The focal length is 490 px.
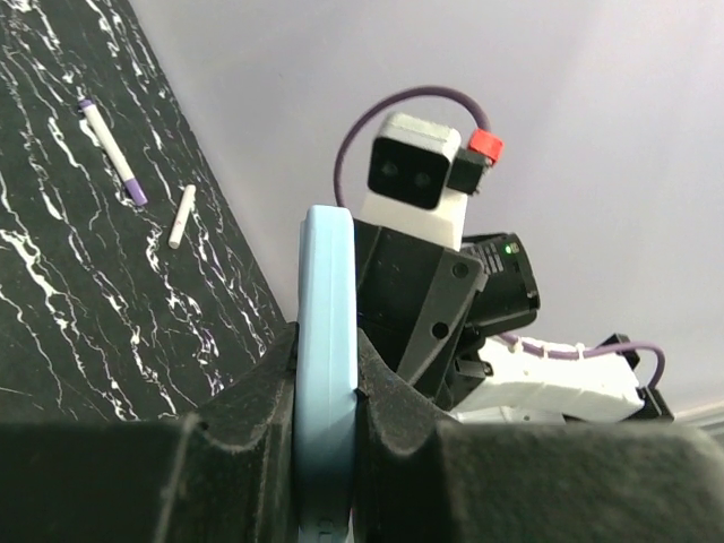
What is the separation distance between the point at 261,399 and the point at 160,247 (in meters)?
0.51

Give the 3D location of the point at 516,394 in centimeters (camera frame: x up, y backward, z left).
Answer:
(-10.6, -42.6, -13.2)

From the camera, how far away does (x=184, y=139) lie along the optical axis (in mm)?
700

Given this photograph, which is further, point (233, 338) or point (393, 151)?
point (233, 338)

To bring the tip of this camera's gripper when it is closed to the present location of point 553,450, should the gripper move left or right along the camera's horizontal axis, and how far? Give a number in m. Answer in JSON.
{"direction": "right", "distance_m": 0.024}

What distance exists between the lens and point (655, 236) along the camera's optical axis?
72.3cm

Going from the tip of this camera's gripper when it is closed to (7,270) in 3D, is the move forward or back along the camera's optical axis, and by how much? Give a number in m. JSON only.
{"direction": "forward", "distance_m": 0.202}

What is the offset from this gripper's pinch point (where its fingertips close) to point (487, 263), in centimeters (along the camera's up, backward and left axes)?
(2.5, -17.9, -9.3)

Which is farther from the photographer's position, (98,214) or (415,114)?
(415,114)

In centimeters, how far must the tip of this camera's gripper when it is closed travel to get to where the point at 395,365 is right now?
10.8

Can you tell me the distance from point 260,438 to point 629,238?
78.0 cm

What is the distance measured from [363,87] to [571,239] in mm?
380

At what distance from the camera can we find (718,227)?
27.84 inches

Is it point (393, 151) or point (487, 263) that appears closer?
point (393, 151)

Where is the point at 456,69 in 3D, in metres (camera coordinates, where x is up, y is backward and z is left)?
(0.286, -0.703, -0.133)

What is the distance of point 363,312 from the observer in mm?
259

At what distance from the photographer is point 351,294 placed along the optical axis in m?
0.11

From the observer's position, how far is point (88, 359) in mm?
391

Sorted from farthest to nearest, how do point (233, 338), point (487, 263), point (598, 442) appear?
point (233, 338) > point (487, 263) > point (598, 442)

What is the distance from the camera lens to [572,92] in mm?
684

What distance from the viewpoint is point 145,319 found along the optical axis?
476 millimetres

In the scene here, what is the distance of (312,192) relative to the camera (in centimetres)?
77.7

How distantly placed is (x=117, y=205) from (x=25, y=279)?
158 millimetres

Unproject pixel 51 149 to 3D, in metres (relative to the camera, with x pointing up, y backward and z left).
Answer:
(0.115, -0.441, 0.293)

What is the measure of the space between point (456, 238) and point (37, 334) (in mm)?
317

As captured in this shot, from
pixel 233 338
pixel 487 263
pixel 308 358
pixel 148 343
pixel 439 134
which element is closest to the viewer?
pixel 308 358

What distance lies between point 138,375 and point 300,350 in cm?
39.8
